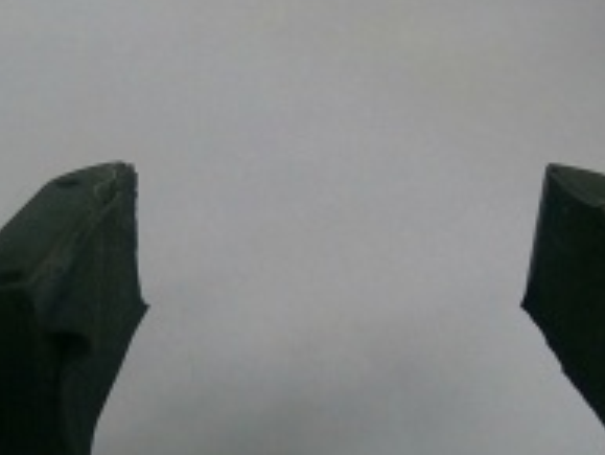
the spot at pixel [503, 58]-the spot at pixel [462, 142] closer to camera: spot at pixel [462, 142]
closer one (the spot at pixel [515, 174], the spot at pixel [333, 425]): spot at pixel [333, 425]
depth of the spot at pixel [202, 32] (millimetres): 224
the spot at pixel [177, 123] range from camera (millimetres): 192
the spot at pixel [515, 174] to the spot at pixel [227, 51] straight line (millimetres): 97
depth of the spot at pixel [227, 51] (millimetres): 218
